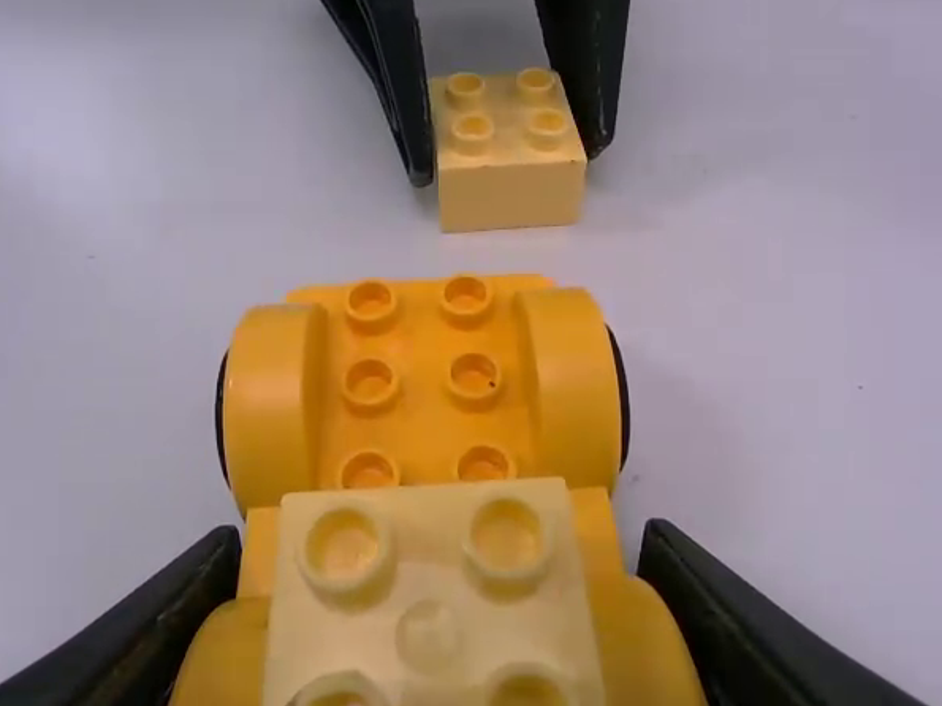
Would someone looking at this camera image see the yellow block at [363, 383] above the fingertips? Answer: Yes.
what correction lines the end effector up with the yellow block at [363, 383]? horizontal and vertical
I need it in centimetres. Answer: Centering the claw on the yellow block at [363, 383] means moving it 1.3 cm to the left and 2.3 cm up.
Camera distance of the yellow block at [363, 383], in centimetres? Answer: From the viewpoint of this photo, the yellow block at [363, 383] is 9.8 cm away.
